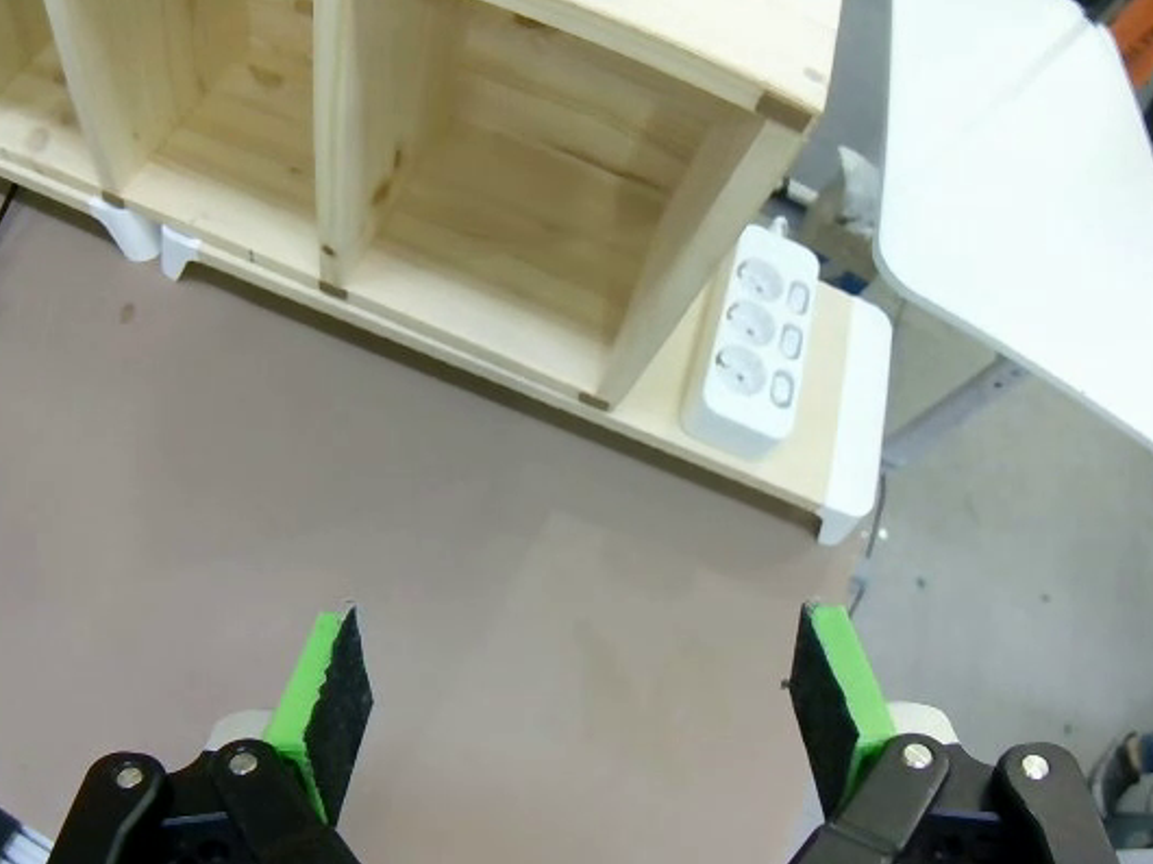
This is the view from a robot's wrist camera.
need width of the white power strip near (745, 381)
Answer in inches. Approx. 3.0 inches.
